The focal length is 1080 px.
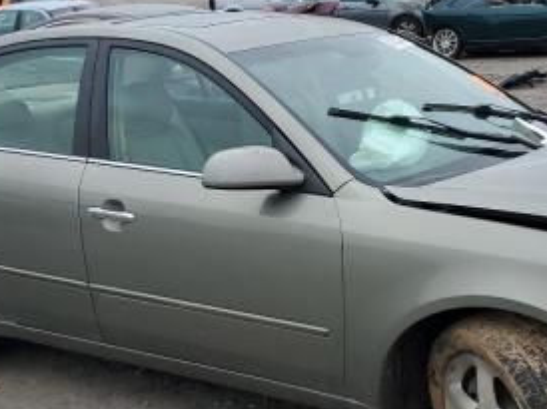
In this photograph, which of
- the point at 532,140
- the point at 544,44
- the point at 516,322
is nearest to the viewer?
the point at 516,322

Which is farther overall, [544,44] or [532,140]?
[544,44]

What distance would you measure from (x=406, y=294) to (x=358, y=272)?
18cm

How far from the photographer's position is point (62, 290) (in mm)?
4406

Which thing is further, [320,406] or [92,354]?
[92,354]

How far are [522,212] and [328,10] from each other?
17457 mm

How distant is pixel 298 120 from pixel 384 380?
0.94 m

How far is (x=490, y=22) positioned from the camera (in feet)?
61.4

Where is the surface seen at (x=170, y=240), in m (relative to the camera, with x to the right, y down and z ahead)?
(-0.37, 0.13, 3.98)

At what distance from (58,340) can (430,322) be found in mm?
1810

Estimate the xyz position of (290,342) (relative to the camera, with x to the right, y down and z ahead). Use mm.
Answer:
(59, 478, 3730)

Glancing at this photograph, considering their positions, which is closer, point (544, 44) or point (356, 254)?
point (356, 254)

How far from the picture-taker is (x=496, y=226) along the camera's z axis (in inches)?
130

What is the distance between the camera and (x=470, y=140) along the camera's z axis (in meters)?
3.99

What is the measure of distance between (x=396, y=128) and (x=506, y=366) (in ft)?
3.59

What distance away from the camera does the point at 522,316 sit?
325 cm

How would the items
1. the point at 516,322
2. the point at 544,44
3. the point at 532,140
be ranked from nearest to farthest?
the point at 516,322 → the point at 532,140 → the point at 544,44

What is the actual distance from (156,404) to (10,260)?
86 centimetres

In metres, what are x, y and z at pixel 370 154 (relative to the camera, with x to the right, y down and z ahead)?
(0.34, -0.17, 3.78)

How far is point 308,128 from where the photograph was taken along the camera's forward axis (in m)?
3.76

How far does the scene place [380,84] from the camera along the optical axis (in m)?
4.20

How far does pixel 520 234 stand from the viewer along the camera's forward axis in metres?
3.25

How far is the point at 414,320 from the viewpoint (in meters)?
3.41
